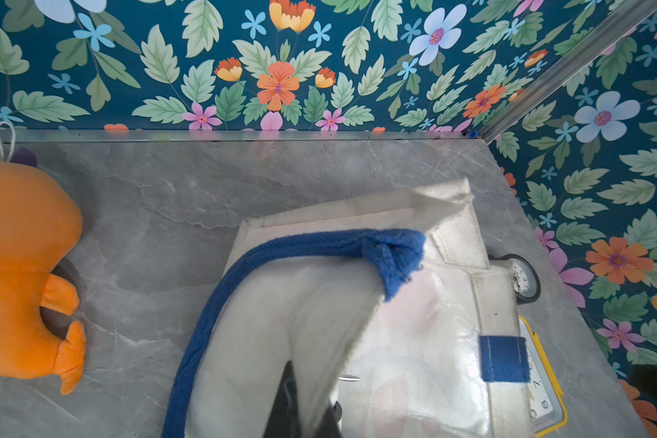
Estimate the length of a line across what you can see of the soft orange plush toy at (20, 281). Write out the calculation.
Actual size ≈ 19.8 cm
Endpoints: (20, 164), (20, 378)
Size in the image = 378 − 164 = 214 px
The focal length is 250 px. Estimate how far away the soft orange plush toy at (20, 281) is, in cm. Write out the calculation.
Depth = focal length × actual size / size in the image = 250 × 19.8 / 214 = 23.1 cm
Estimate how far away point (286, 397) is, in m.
0.07
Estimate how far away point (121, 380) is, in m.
0.28
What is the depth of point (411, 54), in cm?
43.1
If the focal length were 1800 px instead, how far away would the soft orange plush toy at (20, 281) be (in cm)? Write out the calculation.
Depth = focal length × actual size / size in the image = 1800 × 19.8 / 214 = 166.5 cm
